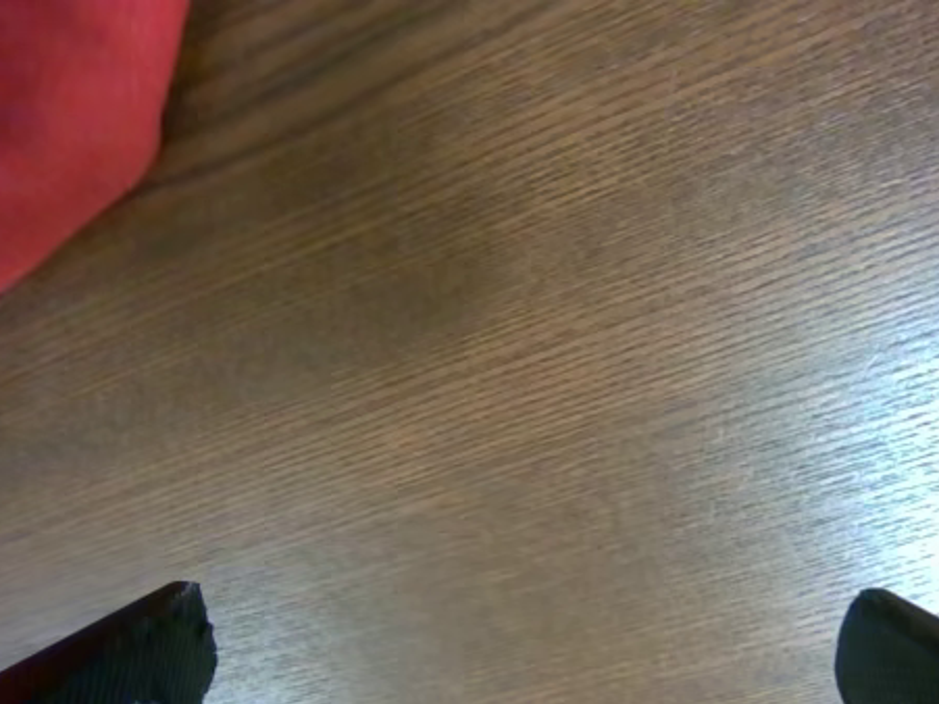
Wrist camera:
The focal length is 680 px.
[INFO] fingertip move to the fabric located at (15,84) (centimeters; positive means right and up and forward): -12.2, 6.7, 10.0
